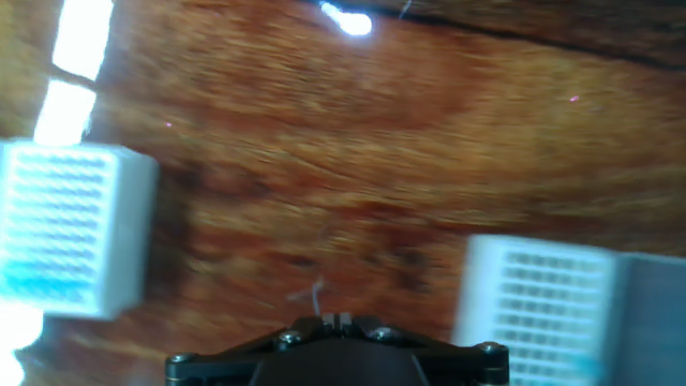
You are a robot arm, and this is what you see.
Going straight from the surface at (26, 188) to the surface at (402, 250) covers 27 centimetres.
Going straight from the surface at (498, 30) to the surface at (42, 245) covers 38 centimetres.
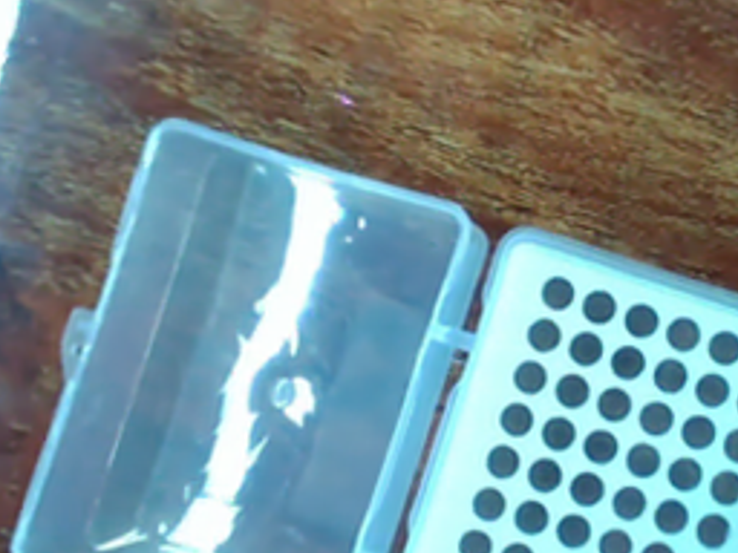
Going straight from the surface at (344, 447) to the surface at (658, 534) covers 10 centimetres.
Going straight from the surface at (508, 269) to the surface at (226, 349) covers 10 centimetres.
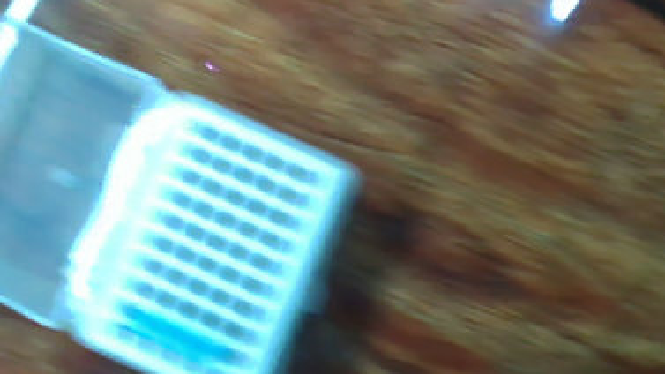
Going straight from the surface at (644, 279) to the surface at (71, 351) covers 29 centimetres.
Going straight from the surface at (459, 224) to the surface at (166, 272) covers 15 centimetres.
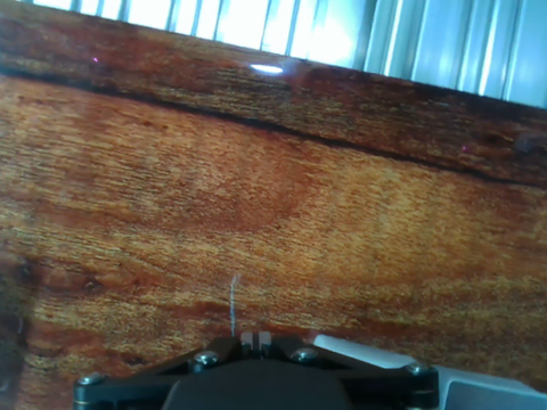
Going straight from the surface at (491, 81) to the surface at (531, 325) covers 20 centimetres.
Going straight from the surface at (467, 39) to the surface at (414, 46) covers 5 centimetres.
